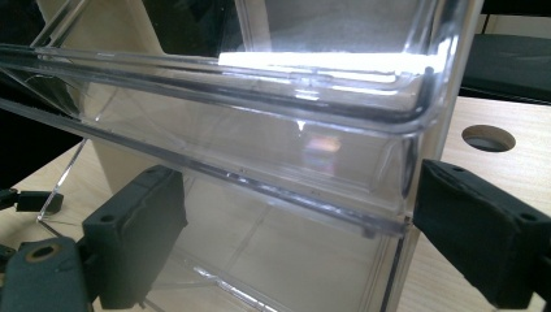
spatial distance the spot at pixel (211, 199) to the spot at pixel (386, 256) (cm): 19
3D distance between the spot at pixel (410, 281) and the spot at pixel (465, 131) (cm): 22
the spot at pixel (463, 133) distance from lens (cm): 34
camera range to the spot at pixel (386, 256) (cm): 24
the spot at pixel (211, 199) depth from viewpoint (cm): 32
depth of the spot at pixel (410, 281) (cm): 22
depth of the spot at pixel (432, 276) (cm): 22
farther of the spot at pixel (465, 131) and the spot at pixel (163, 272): spot at pixel (465, 131)
